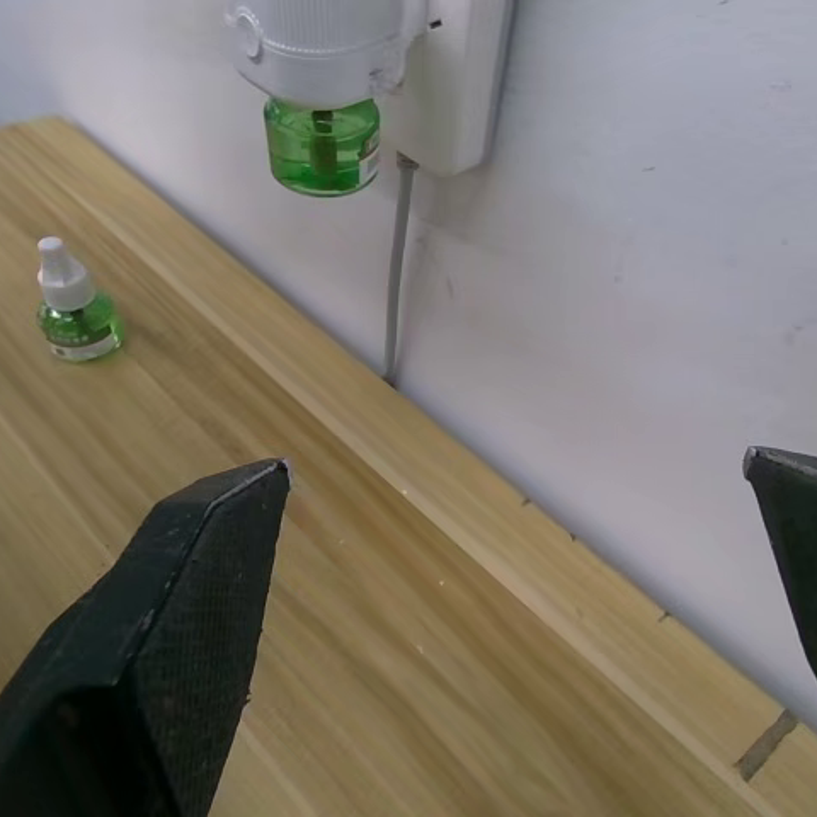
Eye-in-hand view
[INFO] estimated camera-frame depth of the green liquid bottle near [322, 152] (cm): 24.1
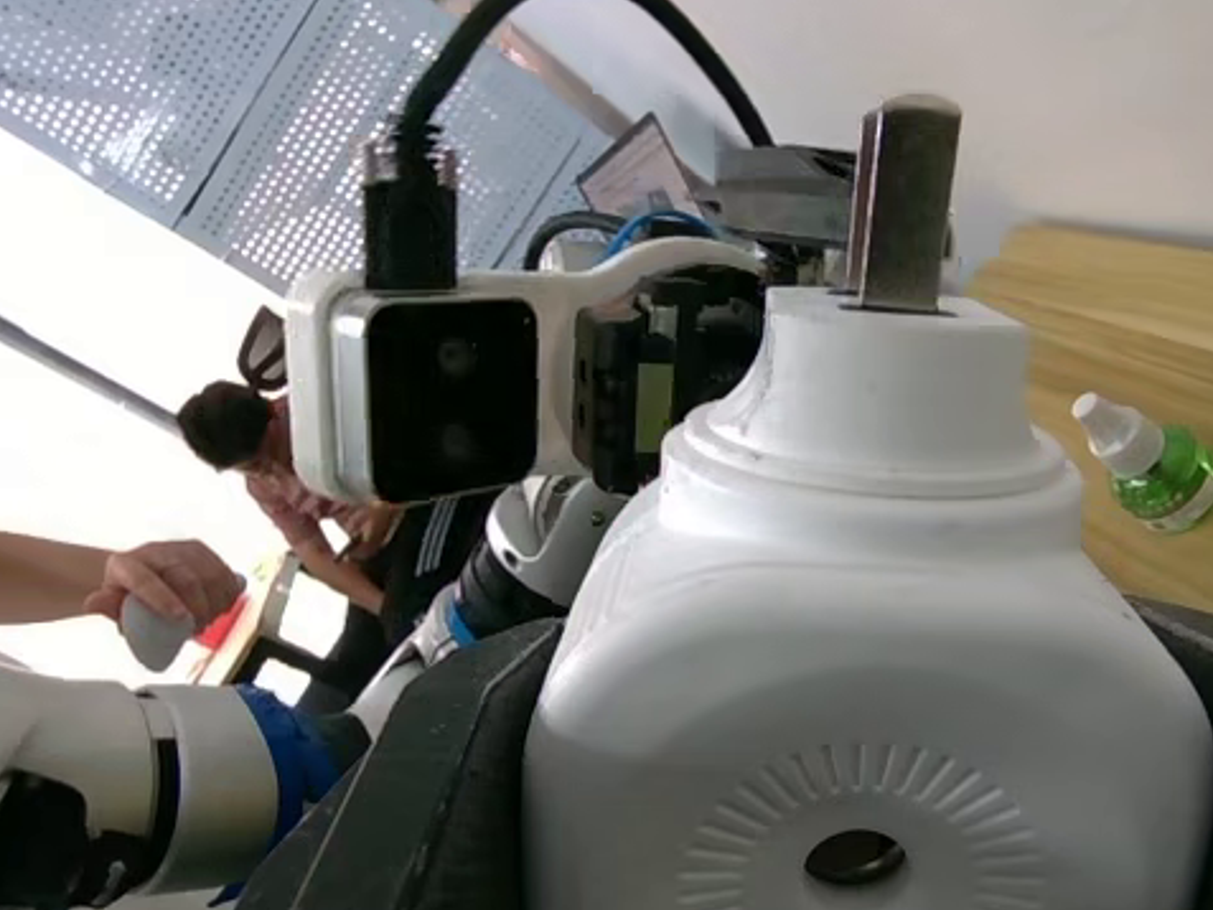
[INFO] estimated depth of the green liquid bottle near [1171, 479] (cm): 42.6
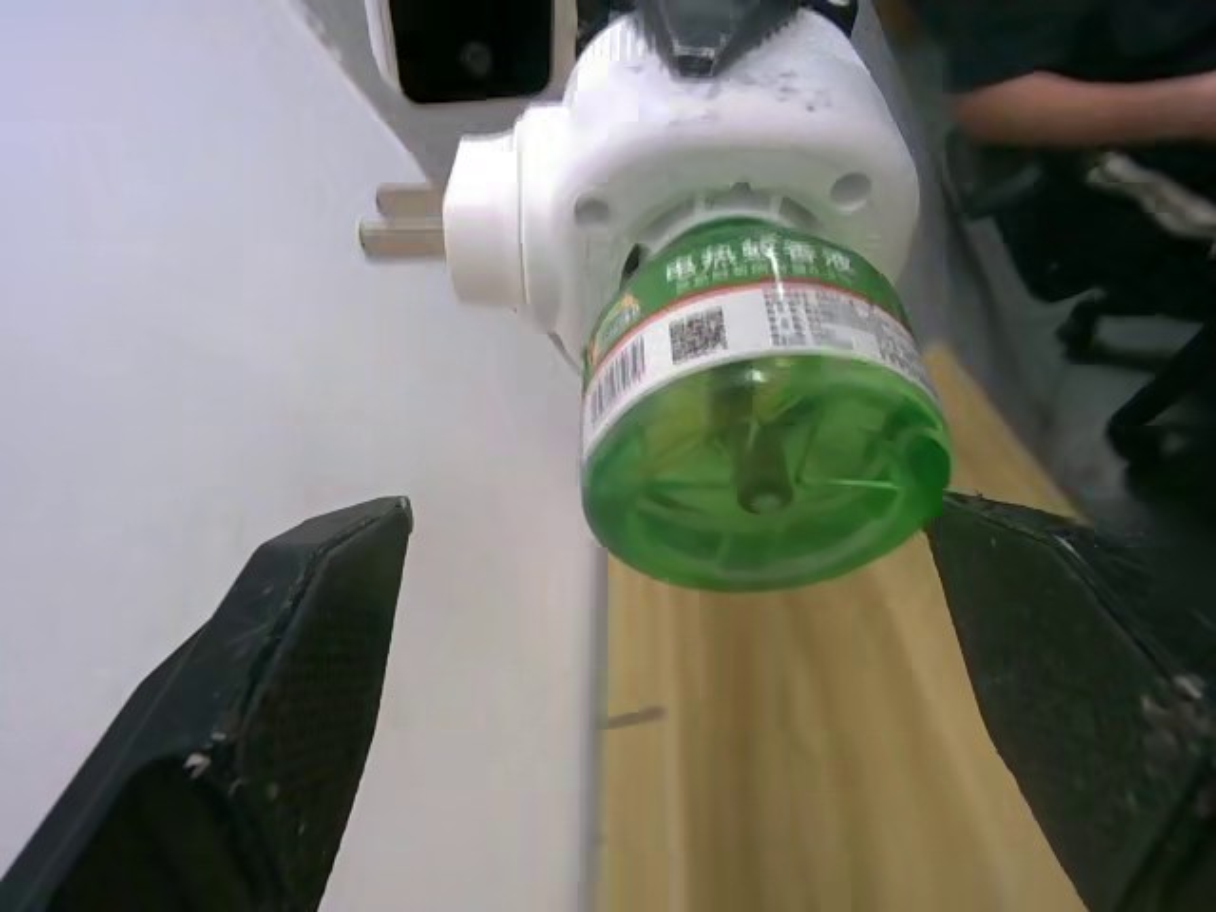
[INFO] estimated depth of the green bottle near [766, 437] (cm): 8.4
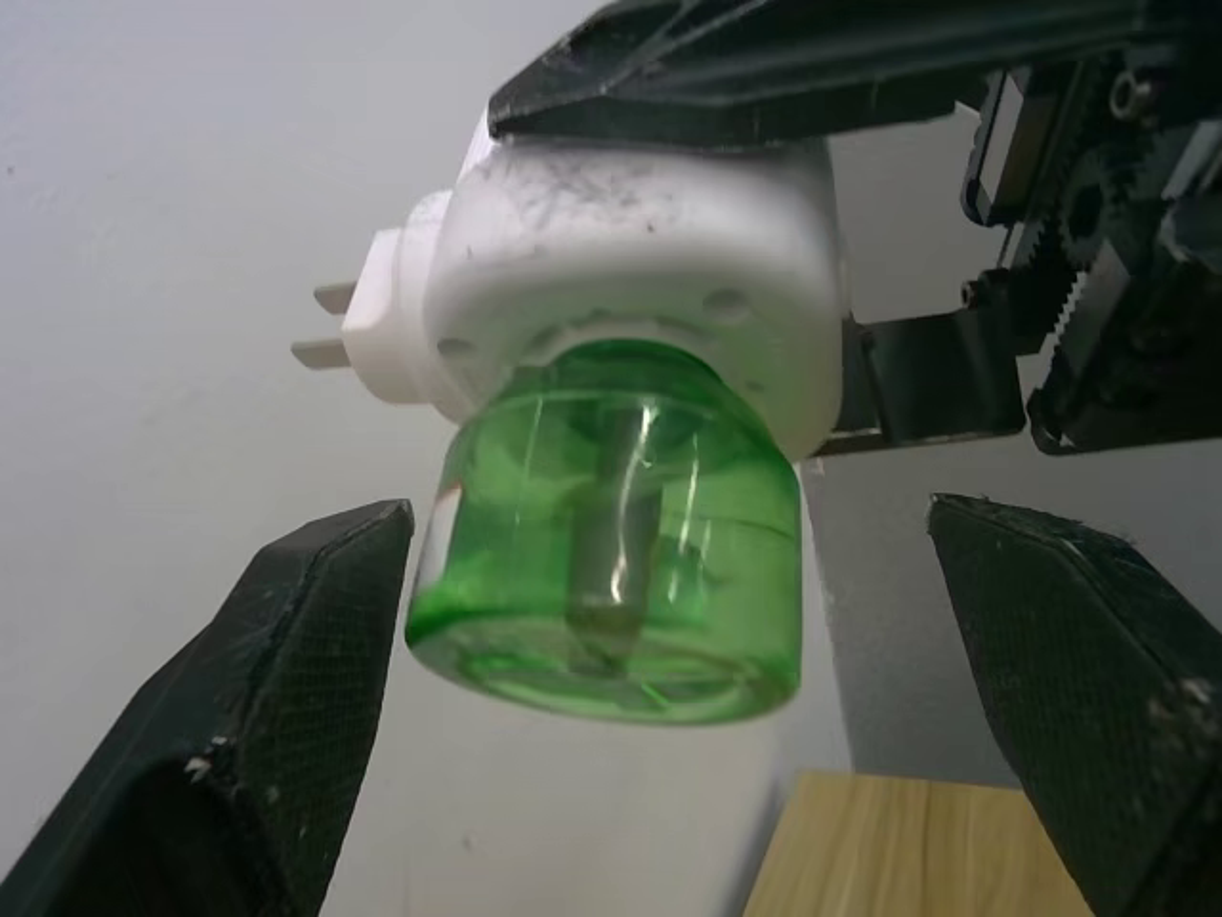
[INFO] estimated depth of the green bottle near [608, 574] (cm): 7.6
